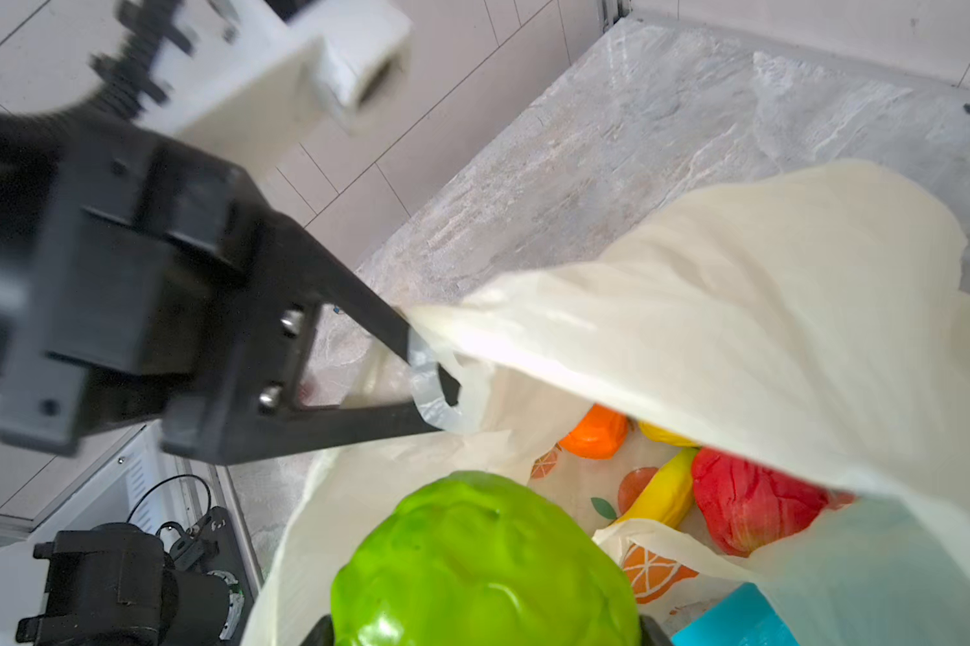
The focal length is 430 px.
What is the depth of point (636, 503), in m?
0.29
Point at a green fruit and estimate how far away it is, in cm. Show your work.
Position in the image: (486, 619)
Edges: (332, 613), (637, 611)
Apparent size = √((637 - 332)² + (613 - 611)²) = 305 px
True size ≈ 5.4 cm
Depth = focal length × true size / apparent size = 430 × 5.4 / 305 = 7.6 cm
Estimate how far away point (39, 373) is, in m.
0.09
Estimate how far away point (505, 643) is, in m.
0.07
